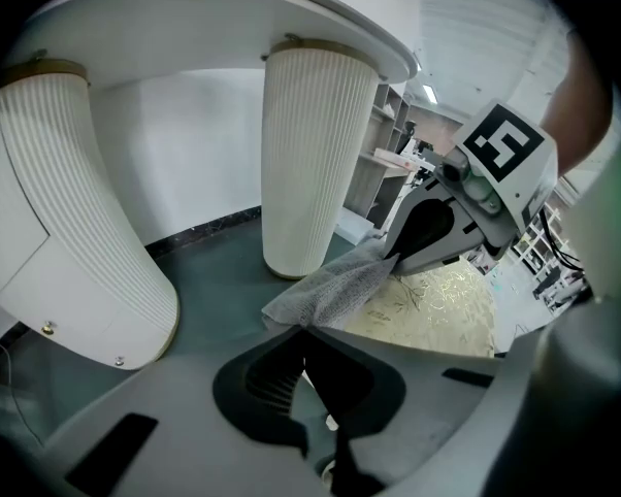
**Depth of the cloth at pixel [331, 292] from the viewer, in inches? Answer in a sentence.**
The cloth at pixel [331, 292] lies at roughly 5.1 in from the camera.

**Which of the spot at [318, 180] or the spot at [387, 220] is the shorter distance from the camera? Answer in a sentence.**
Between the spot at [387, 220] and the spot at [318, 180], the nearer to the camera turns out to be the spot at [318, 180].

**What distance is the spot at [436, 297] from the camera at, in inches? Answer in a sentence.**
From where the picture was taken, the spot at [436, 297] is about 6.4 in away.

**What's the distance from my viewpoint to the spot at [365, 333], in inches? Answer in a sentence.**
In camera coordinates, the spot at [365, 333] has a depth of 5.3 in.

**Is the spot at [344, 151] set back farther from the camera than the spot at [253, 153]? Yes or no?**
No

